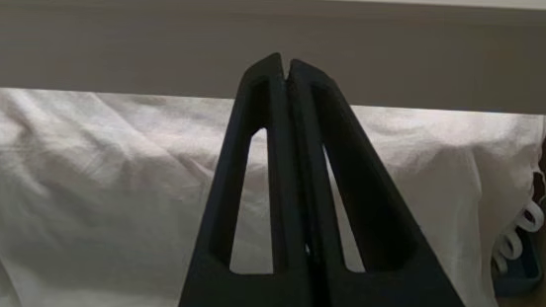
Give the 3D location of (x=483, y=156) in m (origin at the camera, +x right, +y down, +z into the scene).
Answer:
(0.231, 0.002, 0.738)

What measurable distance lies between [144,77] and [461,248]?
1.467 feet

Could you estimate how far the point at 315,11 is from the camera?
0.436m

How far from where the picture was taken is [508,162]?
74.8cm

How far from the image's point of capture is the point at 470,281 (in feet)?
2.550

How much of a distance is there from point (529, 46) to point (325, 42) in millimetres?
140

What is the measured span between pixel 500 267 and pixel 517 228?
0.177 feet

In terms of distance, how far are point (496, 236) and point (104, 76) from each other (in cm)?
51.7

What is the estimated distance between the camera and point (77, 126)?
78.0cm

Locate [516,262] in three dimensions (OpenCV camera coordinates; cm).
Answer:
(29.8, 13.2, 83.2)

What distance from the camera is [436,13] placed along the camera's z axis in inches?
17.13

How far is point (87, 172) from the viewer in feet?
2.537

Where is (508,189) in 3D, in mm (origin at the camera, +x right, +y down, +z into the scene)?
(265, 39, 760)

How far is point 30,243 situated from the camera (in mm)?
809

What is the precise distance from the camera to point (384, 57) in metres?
0.465

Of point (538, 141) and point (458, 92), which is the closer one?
point (458, 92)

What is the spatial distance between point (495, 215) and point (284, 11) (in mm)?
449

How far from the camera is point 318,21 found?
0.443m

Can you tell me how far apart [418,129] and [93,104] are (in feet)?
1.277
